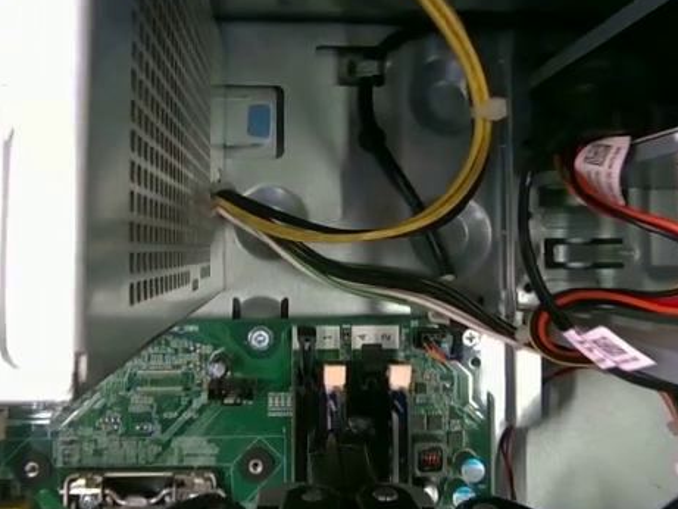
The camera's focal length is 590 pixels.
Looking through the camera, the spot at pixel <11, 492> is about 19.2 centimetres away.
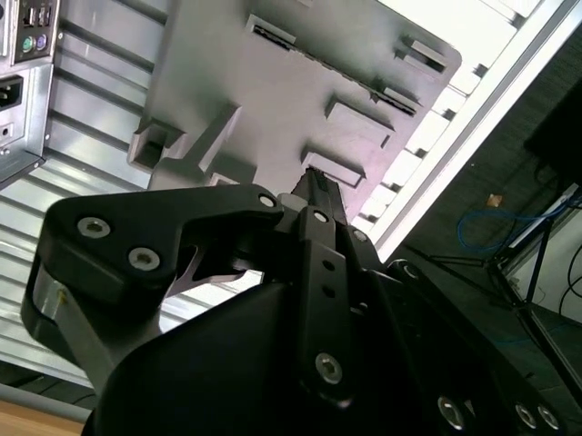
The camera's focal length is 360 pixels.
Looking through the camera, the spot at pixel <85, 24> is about 28.1 centimetres away.
